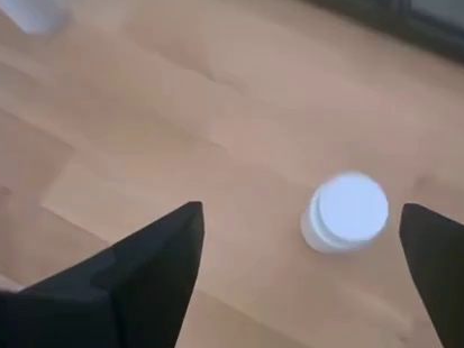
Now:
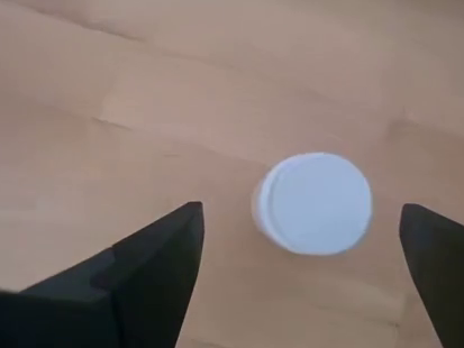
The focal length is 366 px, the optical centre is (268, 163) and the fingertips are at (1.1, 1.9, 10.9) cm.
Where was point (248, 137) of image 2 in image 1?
[308, 170]
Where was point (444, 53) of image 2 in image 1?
out of view
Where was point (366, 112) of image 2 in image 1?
[402, 166]
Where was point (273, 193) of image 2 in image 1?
[319, 202]
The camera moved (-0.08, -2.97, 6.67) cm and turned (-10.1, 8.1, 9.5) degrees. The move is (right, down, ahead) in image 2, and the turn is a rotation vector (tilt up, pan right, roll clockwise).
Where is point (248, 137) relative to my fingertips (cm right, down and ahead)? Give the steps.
In image 1: (308, 170)
Lens distortion: small
With the camera's turn undone = (308, 170) rotated by (10.1, -8.1, -9.5) degrees = (252, 103)
Parallax in y = 103 − 137 = -34 px
Pixels from centre = 103 − 163 = -60 px
Depth = (focal length × move down − pixels from centre × move ahead) / parallax = (366 × (-2.97) − (-60) × 6.67) / (-34) = (-1087.02 − (-400.2)) / (-34) = -686.82 / (-34) = 20.2 cm
Right of the camera = (x − centre x) × depth / focal length = (248 − 268) × 20.2 / 366 = -1.1 cm
Down from the camera = (y − centre y) × depth / focal length = (137 − 163) × 20.2 / 366 = -1.4 cm
From the fingertips = (right, down, depth) − fingertips = (-1.1, -1.4, 20.2) − (1.1, 1.9, 10.9) = (-2.2, -3.3, 9.3) cm
Would the fingertips close on that exact spot? no
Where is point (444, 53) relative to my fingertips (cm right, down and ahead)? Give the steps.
In image 1: out of view, so can't triangulate
Estimated depth ≈ 22.3 cm
Right of the camera = (x − centre x) × depth / focal length = (444 − 268) × 22.3 / 366 = 10.7 cm
Down from the camera = (y − centre y) × depth / focal length = (53 − 163) × 22.3 / 366 = -6.7 cm
From the fingertips = (right, down, depth) − fingertips = (10.7, -6.7, 22.3) − (1.1, 1.9, 10.9) = (9.6, -8.6, 11.4) cm
Would the fingertips close on that exact spot? no
